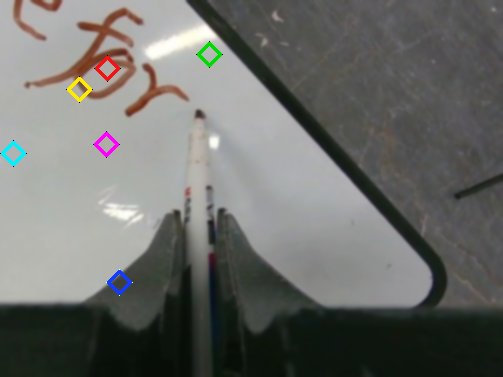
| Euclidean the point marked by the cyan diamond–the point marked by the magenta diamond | 49 millimetres |
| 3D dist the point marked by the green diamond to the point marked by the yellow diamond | 59 millimetres |
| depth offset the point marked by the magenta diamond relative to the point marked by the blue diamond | 106 millimetres |
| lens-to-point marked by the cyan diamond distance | 201 millimetres |
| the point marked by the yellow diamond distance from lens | 183 millimetres |
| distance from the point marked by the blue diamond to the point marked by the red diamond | 119 millimetres |
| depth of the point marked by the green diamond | 170 millimetres |
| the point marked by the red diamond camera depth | 178 millimetres |
